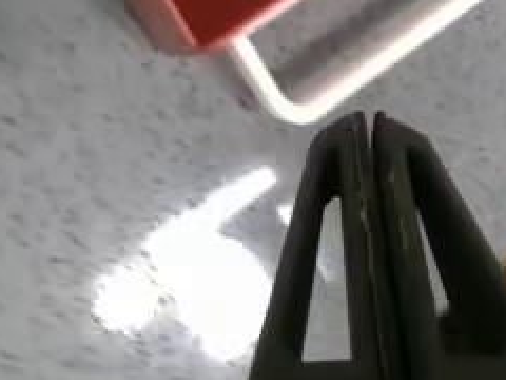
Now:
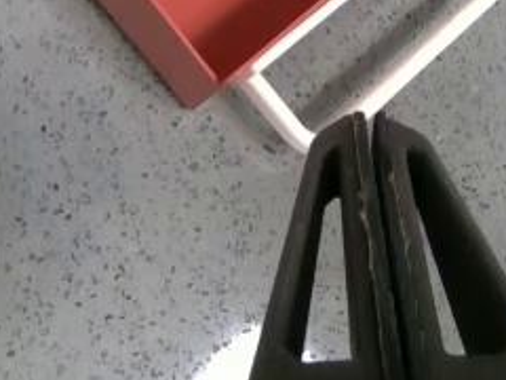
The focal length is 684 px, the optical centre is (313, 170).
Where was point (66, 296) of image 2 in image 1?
[11, 235]
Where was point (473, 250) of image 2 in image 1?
on the gripper
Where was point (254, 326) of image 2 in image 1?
[202, 282]
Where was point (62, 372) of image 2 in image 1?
[0, 311]
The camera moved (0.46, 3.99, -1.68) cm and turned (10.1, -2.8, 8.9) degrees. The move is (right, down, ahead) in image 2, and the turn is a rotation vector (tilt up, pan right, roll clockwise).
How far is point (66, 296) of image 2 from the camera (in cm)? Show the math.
Match in image 1: (11, 235)
Lens distortion: small
With the camera's turn undone = (11, 235) rotated by (-10.1, 2.8, -8.9) degrees = (63, 402)
Parallax in y = 402 - 296 = 106 px
Pixels from centre = 402 - 170 = 232 px
Depth = (focal length * move down - pixels from centre * move ahead) / parallax = (684 * 3.99 - 232 * (-1.68)) / 106 = (2729.16 - (-389.76)) / 106 = 3118.92 / 106 = 29.4 cm
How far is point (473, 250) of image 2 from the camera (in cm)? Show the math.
Match in image 1: it moves with the camera, so can't triangulate
Depth by eye ≈ 9.0 cm
